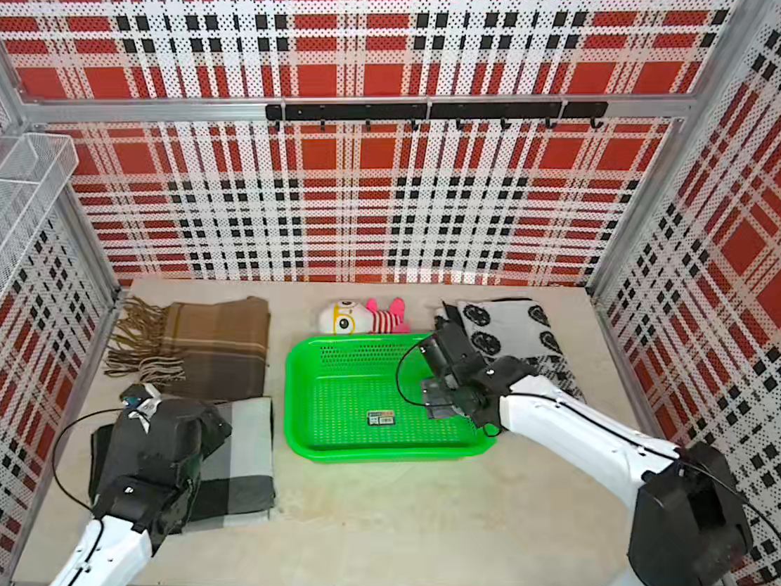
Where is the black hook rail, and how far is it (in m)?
(410, 112), 0.903 m
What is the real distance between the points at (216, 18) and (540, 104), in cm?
56.3
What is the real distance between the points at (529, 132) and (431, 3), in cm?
31.4
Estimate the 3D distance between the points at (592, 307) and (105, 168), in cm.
112.5
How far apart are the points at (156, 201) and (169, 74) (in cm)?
28.6
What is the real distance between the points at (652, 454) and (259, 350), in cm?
77.3
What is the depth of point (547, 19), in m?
0.822
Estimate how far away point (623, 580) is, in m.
0.548
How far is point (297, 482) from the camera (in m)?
0.918
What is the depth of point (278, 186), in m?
1.071
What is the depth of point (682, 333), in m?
0.991
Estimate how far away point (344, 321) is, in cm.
107.4
